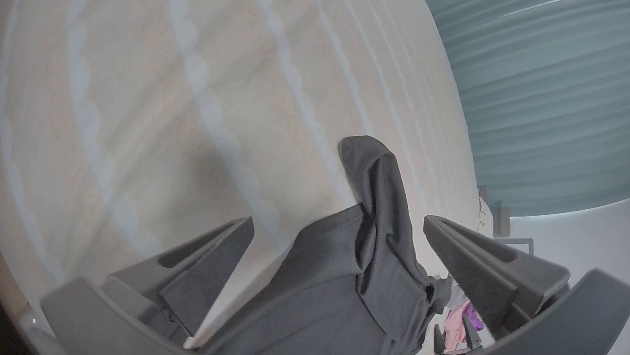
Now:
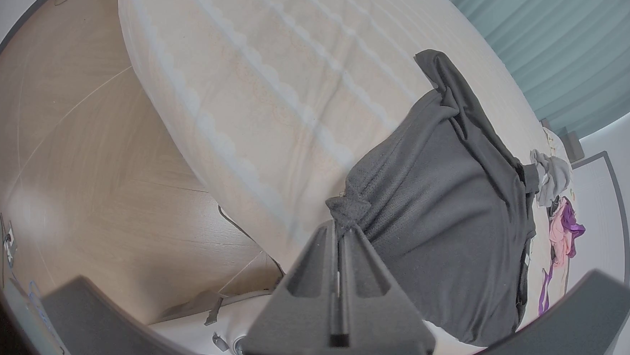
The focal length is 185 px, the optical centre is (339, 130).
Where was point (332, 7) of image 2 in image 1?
[200, 6]
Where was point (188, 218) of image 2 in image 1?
out of view
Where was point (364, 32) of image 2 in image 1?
[236, 80]
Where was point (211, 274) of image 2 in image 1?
out of view
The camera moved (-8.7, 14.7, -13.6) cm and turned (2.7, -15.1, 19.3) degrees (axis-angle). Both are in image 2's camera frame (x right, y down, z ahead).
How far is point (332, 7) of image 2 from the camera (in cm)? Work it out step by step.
Same point in image 1: (200, 6)
Lens distortion: too large to triangulate
Depth ≈ 26.9 cm
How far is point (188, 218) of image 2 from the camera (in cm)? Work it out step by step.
Same point in image 1: out of view, so can't triangulate
Depth ≈ 38.6 cm
